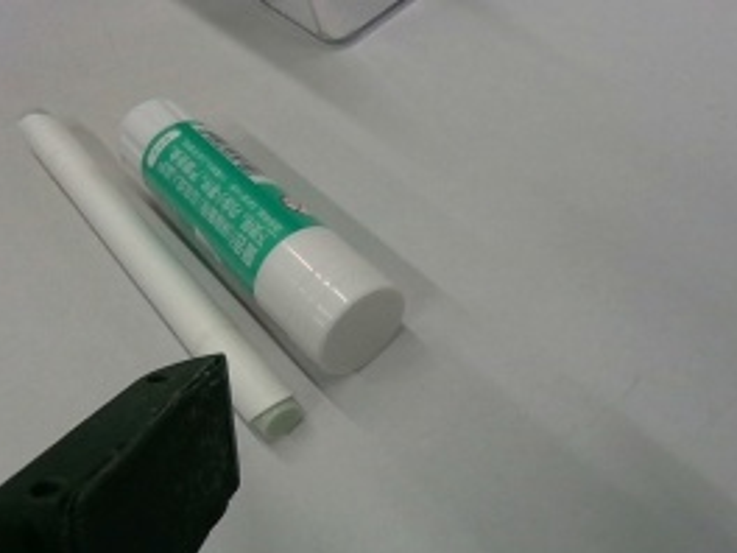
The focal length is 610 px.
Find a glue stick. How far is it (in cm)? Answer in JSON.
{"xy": [328, 300], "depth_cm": 13.3}
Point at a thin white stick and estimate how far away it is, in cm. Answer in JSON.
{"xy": [266, 406], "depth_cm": 13.7}
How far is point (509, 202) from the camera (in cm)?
16.9
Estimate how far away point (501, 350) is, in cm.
14.9
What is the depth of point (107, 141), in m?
0.20
